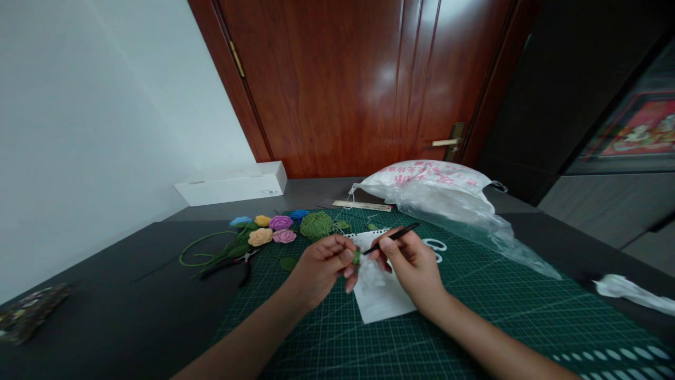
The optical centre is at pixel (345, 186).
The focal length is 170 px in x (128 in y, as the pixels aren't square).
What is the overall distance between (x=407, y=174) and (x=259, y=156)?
709mm

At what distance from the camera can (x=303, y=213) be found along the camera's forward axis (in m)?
0.501

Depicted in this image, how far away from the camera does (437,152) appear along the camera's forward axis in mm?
793

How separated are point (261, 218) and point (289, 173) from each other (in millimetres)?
495

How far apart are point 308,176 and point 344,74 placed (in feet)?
1.950

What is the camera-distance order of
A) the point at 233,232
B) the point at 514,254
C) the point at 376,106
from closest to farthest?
the point at 514,254 < the point at 233,232 < the point at 376,106

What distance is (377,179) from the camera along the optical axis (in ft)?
1.581

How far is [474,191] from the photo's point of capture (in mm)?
364

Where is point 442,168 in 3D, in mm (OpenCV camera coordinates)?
(279, -70, 482)

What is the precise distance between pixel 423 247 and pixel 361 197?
0.699 m

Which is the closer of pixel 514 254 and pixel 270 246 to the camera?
pixel 514 254

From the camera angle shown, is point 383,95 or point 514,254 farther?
point 383,95

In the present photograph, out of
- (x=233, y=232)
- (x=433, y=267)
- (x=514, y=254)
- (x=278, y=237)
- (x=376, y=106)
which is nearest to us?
(x=433, y=267)

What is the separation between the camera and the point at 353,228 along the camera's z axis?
17.91 inches

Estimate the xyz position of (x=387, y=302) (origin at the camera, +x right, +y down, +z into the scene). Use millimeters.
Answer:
(67, 251, 274)

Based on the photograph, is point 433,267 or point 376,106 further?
point 376,106

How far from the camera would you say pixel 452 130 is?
0.725 meters

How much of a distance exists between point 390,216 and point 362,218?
8.3 centimetres

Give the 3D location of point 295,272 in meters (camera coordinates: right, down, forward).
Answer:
(-0.067, 0.151, 0.223)

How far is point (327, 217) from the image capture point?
0.444m

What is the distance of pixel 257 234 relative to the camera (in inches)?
16.41

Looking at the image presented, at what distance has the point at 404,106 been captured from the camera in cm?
68.9

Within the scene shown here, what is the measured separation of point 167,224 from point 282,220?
421 mm
